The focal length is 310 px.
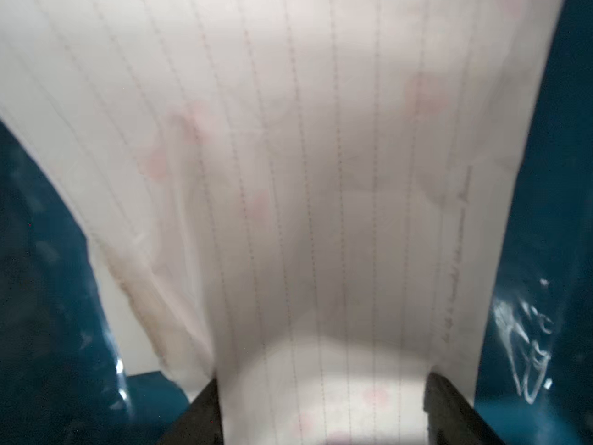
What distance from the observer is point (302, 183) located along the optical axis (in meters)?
0.067

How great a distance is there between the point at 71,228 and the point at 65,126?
0.023m

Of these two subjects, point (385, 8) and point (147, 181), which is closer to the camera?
point (385, 8)

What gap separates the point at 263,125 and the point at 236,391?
0.066 metres

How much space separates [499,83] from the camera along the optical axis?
57mm

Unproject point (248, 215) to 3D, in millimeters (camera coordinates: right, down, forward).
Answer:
(-10, -1, 71)

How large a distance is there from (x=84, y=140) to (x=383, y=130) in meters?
0.062

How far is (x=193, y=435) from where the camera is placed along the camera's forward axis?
0.246 ft

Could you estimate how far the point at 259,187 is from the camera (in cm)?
6.8

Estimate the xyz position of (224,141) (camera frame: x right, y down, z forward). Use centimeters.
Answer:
(-1.4, -1.5, 6.4)

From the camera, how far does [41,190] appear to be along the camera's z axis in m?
0.074

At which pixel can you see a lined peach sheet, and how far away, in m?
[307,154], 0.064 m

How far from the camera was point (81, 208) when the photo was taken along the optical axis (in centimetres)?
7.5

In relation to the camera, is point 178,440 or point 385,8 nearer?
point 385,8

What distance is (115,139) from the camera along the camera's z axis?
2.70 inches

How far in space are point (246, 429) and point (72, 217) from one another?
6.9 centimetres

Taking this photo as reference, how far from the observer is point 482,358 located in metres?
0.082

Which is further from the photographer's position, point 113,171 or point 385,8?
point 113,171
